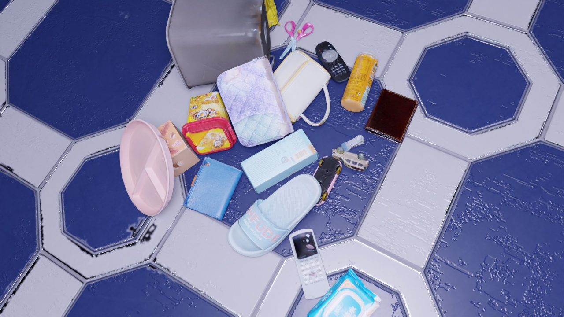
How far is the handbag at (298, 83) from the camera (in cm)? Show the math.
Opposite edges: (294, 50), (294, 122)
Physical size ≈ 18.2 cm
Apparent size = 122 - 50 = 72 px
Focal length ≈ 400 px
Distance from the camera = focal length · physical size / apparent size = 400 · 18.2 / 72 = 101.1 cm
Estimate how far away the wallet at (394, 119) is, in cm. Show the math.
Opposite edges: (400, 95), (382, 136)
Physical size ≈ 11.1 cm
Apparent size = √((400 - 382)² + (136 - 95)²) = 45 px
Distance from the camera = focal length · physical size / apparent size = 400 · 11.1 / 45 = 98.7 cm
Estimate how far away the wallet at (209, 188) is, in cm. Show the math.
Opposite edges: (223, 163), (201, 213)
Physical size ≈ 13.2 cm
Apparent size = √((223 - 201)² + (213 - 163)²) = 55 px
Distance from the camera = focal length · physical size / apparent size = 400 · 13.2 / 55 = 96.0 cm
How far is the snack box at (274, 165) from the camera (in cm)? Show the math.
Opposite edges: (248, 179), (311, 142)
Physical size ≈ 17.4 cm
Apparent size = √((311 - 248)² + (179 - 142)²) = 73 px
Distance from the camera = focal length · physical size / apparent size = 400 · 17.4 / 73 = 95.3 cm
